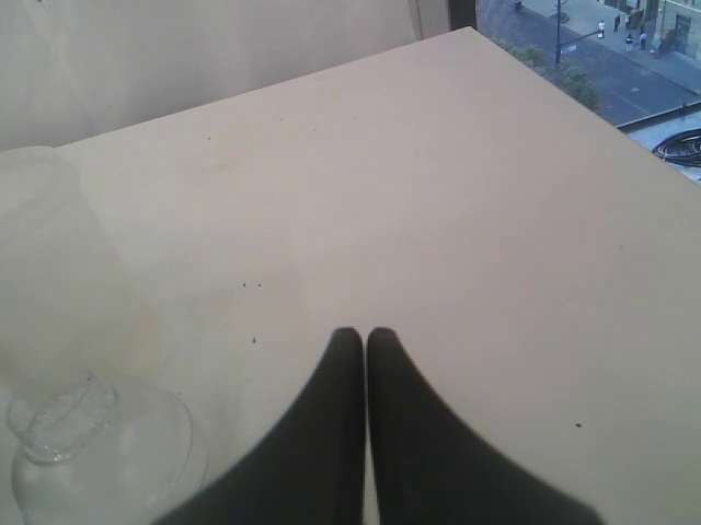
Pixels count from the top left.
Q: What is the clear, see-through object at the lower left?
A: A clear container with a narrow neck
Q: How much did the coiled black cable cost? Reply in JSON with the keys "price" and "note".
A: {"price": null, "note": "The price can't be told from the photo."}
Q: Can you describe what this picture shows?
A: A pale, mostly bare surface with a few dark specks is seen past two dark gripper fingers, with a clear container at the left and a street with people far below at the top right.
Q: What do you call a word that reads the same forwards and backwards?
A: A palindrome
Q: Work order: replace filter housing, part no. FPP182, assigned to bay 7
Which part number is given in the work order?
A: The part number in the work order is FPP182.
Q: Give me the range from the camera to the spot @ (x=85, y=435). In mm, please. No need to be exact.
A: 263 mm
